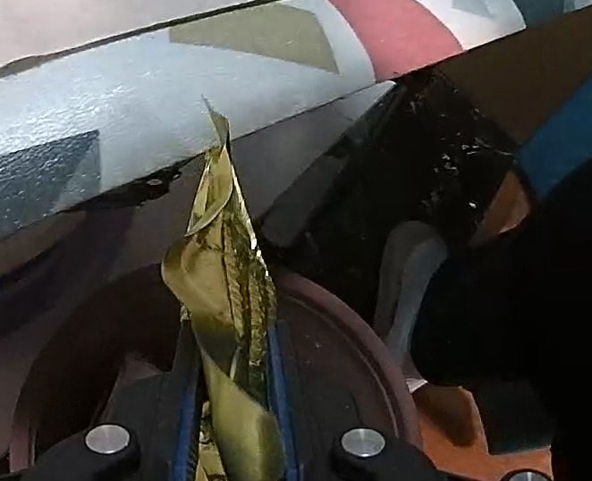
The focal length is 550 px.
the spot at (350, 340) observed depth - 0.383m
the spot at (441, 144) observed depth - 1.014m
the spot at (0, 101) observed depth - 0.191m
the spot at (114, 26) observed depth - 0.227m
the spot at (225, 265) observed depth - 0.118m
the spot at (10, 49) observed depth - 0.201m
